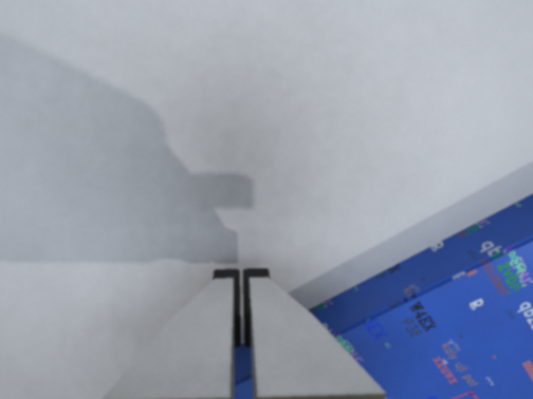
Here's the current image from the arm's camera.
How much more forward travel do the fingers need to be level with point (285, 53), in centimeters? 1.2 centimeters
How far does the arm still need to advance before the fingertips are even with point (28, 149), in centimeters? 1.5 centimeters
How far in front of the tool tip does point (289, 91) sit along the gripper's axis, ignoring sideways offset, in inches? 0.5 inches
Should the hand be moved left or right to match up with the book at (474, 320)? Right
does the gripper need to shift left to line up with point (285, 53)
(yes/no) No
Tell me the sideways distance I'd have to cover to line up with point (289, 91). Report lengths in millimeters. Right by 13 millimeters
